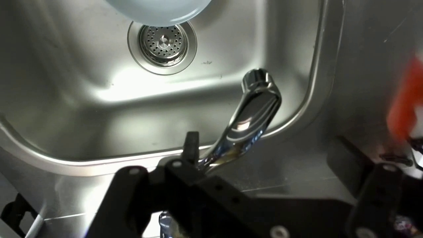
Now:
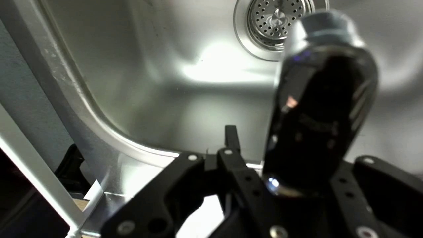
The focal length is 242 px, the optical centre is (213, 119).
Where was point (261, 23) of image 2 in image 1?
[154, 48]
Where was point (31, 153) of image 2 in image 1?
out of view
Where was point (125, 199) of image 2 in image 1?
[67, 220]
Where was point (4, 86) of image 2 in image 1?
out of view
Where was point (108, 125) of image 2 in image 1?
[33, 149]
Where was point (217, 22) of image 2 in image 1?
[118, 52]
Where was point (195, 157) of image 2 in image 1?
on the gripper
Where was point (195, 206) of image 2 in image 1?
on the gripper
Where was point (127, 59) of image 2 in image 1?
[42, 94]
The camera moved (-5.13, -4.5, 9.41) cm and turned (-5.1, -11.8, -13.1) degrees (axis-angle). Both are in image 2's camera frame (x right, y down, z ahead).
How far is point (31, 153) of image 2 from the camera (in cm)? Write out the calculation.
In image 1: out of view, so can't triangulate
Estimated depth: about 27.1 cm
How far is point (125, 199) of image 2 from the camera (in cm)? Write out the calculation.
In image 1: (67, 220)
Lens distortion: small
With the camera's turn undone = (67, 220) rotated by (5.1, 11.8, 13.1) degrees = (117, 161)
Disparity in y = 161 - 199 = -38 px
Pixels from centre = 161 - 119 = 42 px
Depth = (focal length * move down - pixels from centre * move ahead) / disparity = (242 * (-4.5) - 42 * 9.41) / (-38) = (-1089 - 395.22) / (-38) = -1484.22 / (-38) = 39.1 cm
